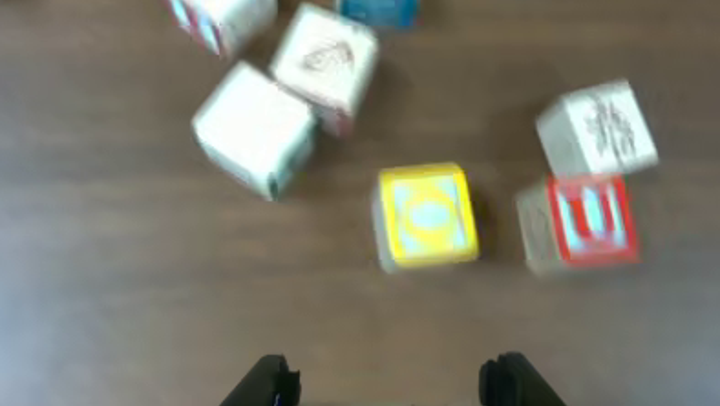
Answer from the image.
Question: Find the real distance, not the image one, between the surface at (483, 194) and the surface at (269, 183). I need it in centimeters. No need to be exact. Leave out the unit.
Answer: 9

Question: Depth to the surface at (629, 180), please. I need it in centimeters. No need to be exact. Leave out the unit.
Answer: 24

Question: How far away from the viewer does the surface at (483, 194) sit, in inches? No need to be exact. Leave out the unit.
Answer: 9

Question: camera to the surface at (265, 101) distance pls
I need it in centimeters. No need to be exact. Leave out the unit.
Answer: 20

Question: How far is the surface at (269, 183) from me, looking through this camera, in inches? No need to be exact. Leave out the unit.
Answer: 8

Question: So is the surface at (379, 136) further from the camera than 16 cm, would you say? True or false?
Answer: true

